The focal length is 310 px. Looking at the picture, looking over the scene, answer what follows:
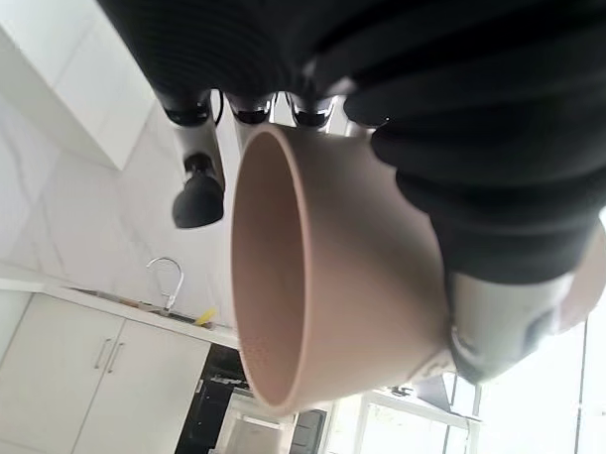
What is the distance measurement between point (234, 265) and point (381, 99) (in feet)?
0.376

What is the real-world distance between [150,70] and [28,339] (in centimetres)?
175.7

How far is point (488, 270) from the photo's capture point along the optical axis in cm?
6.1

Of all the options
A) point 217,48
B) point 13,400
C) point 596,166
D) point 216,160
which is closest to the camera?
point 596,166

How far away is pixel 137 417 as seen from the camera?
131.0cm

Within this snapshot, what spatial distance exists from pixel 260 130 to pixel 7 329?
1.702m

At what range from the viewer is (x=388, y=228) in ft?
0.270

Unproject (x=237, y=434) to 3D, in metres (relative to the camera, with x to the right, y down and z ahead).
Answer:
(-0.251, 0.795, 1.151)

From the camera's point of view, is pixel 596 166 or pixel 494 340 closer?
pixel 596 166

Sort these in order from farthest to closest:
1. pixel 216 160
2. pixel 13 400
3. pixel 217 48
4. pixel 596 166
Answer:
pixel 13 400 → pixel 216 160 → pixel 217 48 → pixel 596 166

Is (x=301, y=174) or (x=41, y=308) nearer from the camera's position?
(x=301, y=174)

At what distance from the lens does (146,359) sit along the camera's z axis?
1.378m

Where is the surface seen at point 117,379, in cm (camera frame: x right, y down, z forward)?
(-81.1, 66.7, 133.5)

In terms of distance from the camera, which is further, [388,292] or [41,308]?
[41,308]

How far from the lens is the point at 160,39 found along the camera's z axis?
2.69 inches

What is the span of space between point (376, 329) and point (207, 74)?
7.7 centimetres

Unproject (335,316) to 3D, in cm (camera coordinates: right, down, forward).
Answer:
(0.8, 2.2, 7.5)

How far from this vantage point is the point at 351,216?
80 mm

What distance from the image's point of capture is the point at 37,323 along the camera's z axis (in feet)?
4.387

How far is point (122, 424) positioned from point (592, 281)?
1.689 meters

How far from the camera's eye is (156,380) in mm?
1363

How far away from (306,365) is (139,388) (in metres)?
1.607

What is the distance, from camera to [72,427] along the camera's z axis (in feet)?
4.122
